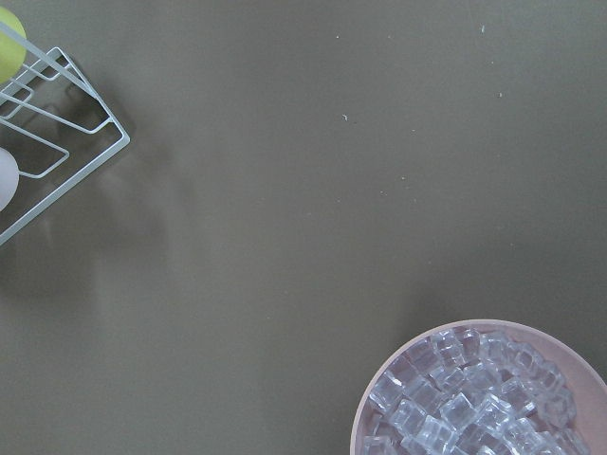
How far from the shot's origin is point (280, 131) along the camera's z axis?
450 mm

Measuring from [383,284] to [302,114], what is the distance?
0.19m

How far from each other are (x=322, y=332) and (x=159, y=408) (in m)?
0.18

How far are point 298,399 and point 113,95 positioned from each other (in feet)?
1.20

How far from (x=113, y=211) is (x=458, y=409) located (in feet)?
1.22

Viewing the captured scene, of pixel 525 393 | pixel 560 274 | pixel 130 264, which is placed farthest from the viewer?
pixel 130 264

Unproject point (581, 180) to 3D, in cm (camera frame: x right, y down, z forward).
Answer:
(26.7, -4.8, 42.2)

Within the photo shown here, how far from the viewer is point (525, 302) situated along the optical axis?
0.41 m

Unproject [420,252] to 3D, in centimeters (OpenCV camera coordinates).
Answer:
(11.3, 2.2, 42.7)

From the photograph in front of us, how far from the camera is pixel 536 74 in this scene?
1.431ft

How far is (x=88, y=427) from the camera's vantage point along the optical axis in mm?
434

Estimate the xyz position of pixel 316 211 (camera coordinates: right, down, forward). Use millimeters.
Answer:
(12, -18, 439)

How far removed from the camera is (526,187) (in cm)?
42.6

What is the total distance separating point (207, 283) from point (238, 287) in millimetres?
32

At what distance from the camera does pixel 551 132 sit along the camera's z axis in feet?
1.41

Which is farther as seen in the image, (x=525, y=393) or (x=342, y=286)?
(x=342, y=286)

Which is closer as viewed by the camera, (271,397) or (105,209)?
(271,397)

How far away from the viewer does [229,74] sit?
1.512 ft

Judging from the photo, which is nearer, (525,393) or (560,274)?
(525,393)

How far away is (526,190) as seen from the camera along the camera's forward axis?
426 mm

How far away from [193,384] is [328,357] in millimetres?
135

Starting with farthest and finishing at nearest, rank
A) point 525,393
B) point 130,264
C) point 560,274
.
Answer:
point 130,264
point 560,274
point 525,393

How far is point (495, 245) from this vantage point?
0.42 meters
